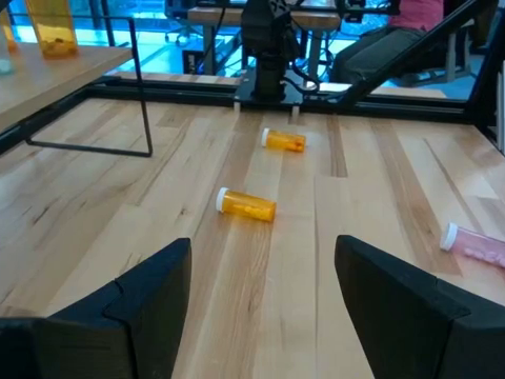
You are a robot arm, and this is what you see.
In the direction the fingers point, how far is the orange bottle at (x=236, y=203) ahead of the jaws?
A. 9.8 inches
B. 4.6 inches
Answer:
A. 9.8 inches
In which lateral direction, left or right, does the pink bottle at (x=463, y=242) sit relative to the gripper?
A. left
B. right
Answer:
B. right
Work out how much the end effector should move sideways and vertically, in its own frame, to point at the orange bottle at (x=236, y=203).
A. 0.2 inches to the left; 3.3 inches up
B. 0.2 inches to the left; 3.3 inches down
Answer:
B. 0.2 inches to the left; 3.3 inches down
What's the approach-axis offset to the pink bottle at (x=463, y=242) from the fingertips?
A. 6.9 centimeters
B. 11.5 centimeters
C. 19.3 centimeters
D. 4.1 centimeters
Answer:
C. 19.3 centimeters
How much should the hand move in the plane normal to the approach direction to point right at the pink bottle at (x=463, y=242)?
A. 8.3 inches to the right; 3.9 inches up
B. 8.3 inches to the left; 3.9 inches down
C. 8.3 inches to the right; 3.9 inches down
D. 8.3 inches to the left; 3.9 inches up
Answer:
C. 8.3 inches to the right; 3.9 inches down
